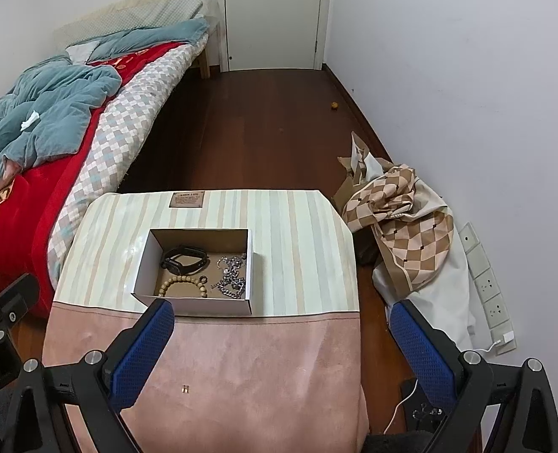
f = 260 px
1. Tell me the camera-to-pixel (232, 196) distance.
0.545 meters.
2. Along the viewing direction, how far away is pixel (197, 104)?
1.681 meters.
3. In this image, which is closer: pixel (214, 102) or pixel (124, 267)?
Pixel (124, 267).
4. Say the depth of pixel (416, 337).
0.083 meters.
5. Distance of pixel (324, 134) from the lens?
1.471 meters.
